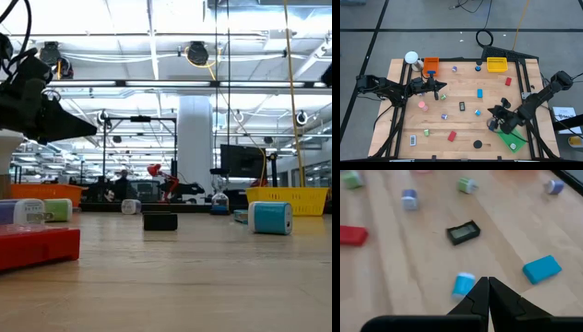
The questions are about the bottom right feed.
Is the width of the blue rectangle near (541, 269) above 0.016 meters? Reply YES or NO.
YES
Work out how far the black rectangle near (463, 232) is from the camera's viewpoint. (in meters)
I'd say 0.311 meters.
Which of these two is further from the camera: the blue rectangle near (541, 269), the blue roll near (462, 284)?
The blue rectangle, it's more distant.
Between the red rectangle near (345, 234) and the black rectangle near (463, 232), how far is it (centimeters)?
Estimated: 20.8 centimeters.
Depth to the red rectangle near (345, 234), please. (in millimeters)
The depth is 277 millimeters.
